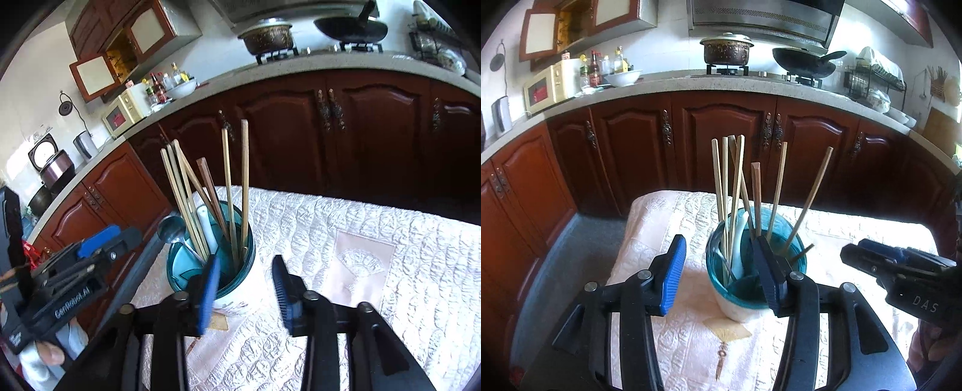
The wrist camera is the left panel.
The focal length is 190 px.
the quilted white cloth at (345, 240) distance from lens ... 25.2 centimeters
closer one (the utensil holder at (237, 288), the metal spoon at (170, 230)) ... the utensil holder
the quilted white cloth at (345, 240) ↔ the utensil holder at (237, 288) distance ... 18.4 centimeters
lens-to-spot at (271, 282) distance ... 27.9 centimeters
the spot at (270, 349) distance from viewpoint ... 20.1 centimeters
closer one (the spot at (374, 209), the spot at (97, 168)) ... the spot at (374, 209)
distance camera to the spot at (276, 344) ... 20.3 centimeters
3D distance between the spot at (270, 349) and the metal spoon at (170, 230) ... 21.0 centimeters
